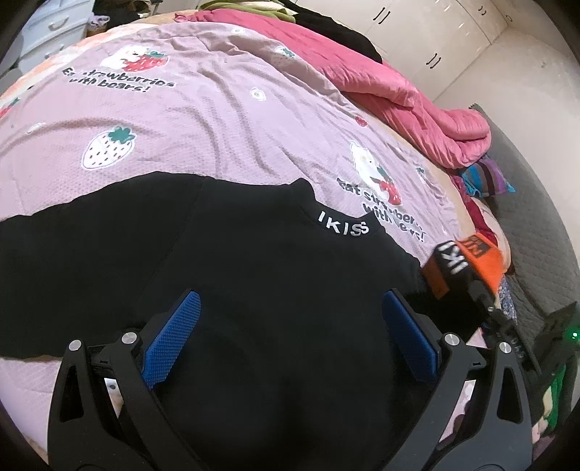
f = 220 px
Query: Check if the lilac sheet seen at (181,120) is closer to camera than the black garment seen at (253,290). Reply YES or NO.
Result: NO
Query: Using depth, how far is the lilac sheet seen at (181,120) from the black garment seen at (253,290)? A rough figure will do.
Result: approx. 239 millimetres
Query: Is the spot at pixel (312,213) less than 470 millimetres away from where the picture was taken? Reply YES or NO.
Result: YES
Query: Which one is farther, camera-wise: the spot at pixel (398,81) or the spot at pixel (445,171)?
Result: the spot at pixel (445,171)
Query: distance camera the spot at pixel (240,319)
A rough figure will do.
Result: approx. 168 millimetres
